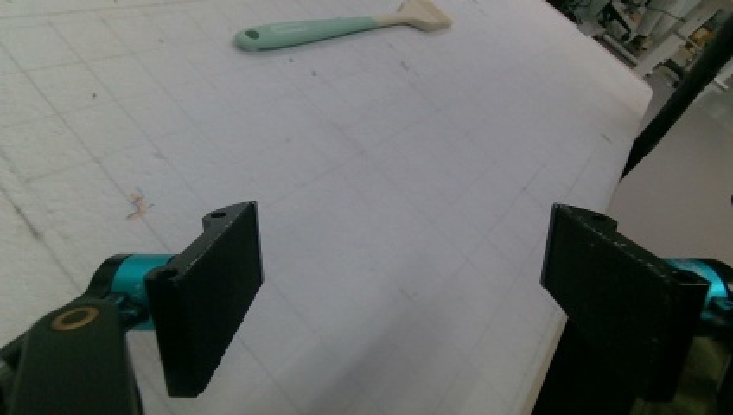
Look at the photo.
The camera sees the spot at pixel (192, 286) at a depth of 2.5 in.
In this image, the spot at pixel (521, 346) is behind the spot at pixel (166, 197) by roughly 1.0 in.
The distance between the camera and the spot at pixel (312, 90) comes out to 7.8 in.
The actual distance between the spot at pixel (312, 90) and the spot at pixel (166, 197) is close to 3.8 in.
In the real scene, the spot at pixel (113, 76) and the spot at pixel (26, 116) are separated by 1.4 in, point to point.
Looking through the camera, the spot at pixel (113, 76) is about 6.0 in away.
